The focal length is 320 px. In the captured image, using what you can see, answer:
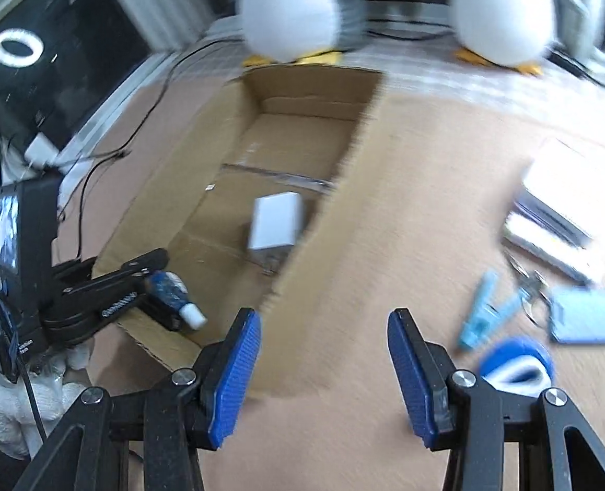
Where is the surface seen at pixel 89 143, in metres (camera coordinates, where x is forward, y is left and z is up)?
(0.489, 0.406, 0.186)

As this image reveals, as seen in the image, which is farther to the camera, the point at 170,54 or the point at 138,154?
the point at 170,54

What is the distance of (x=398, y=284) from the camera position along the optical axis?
0.214 metres

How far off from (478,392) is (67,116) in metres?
0.700

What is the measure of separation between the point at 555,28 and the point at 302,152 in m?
0.393

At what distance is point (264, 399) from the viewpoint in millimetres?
206

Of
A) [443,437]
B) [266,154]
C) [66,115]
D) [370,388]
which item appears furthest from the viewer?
[66,115]

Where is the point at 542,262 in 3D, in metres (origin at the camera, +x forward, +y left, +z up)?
(0.182, -0.168, -0.014)

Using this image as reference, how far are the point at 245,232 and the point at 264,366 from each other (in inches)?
4.97

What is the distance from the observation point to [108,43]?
1.551ft

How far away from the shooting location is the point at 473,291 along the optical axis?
193 mm

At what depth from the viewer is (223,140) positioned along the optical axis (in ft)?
1.026

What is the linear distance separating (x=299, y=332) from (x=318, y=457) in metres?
0.087

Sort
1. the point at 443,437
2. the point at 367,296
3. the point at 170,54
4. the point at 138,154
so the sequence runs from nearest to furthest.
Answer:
the point at 443,437, the point at 367,296, the point at 138,154, the point at 170,54

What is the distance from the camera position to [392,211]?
0.788 feet

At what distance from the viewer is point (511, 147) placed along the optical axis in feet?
0.752

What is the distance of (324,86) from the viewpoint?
0.900 feet

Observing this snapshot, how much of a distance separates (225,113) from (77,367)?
0.271 meters

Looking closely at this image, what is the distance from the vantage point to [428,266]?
0.696ft

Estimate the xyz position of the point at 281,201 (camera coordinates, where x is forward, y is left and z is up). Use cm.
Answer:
(24.4, 1.6, 3.4)

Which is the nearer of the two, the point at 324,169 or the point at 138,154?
the point at 324,169

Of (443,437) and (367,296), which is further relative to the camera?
(367,296)

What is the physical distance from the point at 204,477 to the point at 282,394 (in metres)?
0.097
